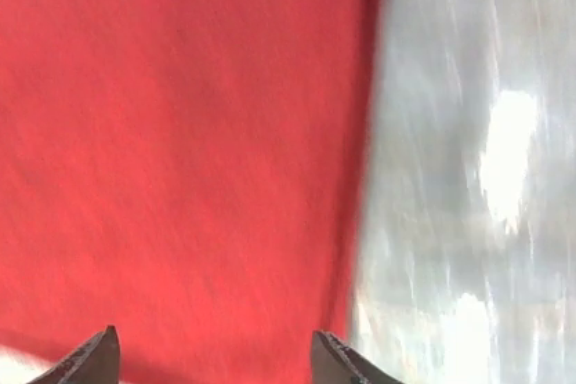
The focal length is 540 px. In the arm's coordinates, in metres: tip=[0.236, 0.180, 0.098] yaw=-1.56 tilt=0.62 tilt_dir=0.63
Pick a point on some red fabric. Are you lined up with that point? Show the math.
Red fabric: pixel (111, 123)
Going straight down, the gripper lands at: (293, 246)
Error right in the picture: about -0.081 m
Error up in the picture: about 0.047 m
Picture right, in the arm's axes = (cos(yaw), sin(yaw)) = (cos(-1.56), sin(-1.56)) = (0.011, -1.000)
Picture up, in the arm's axes = (-sin(yaw), cos(yaw)) = (1.000, 0.011)
Move = error right * picture right + error up * picture up = -0.081 * (0.011, -1.000) + 0.047 * (1.000, 0.011) = (0.046, 0.082) m
Goal = tip + move = (0.236, 0.180) + (0.046, 0.082) = (0.282, 0.262) m
Length of the move = sqrt(0.046^2 + 0.082^2) = 0.094 m
Lined up (within 0.02 m)? 0.094 >= 0.02, so no
